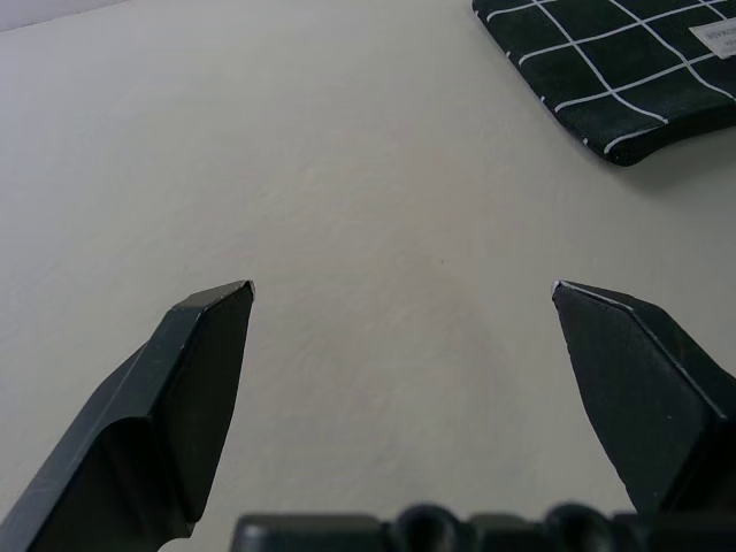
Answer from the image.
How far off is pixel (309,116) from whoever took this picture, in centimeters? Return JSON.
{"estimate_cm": 20.4}
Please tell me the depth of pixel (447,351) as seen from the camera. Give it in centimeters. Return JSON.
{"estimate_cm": 15.3}
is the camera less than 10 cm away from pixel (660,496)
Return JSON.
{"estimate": true}
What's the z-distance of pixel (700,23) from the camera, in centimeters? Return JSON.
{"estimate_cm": 23.4}
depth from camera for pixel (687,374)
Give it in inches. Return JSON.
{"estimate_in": 2.5}
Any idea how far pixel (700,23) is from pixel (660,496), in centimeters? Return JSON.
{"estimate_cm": 26.9}
